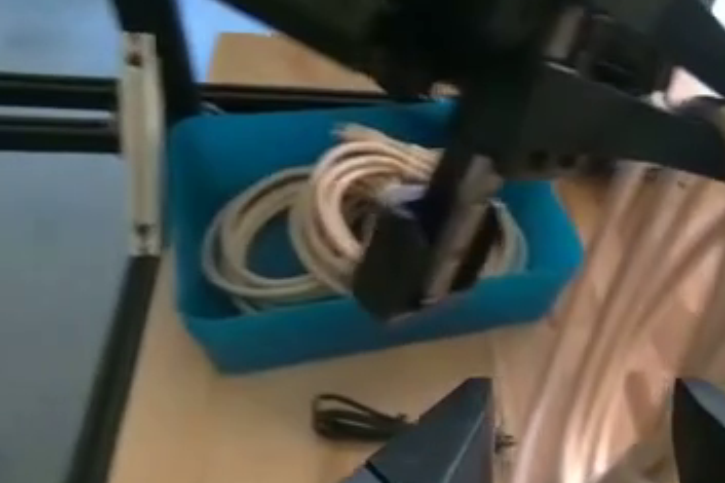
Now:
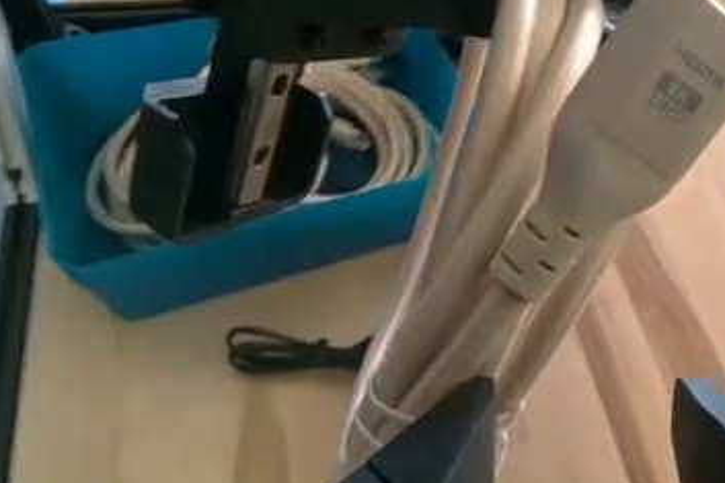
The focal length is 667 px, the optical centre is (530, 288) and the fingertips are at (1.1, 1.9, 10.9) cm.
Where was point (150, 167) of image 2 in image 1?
[384, 258]
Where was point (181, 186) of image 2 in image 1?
[409, 277]
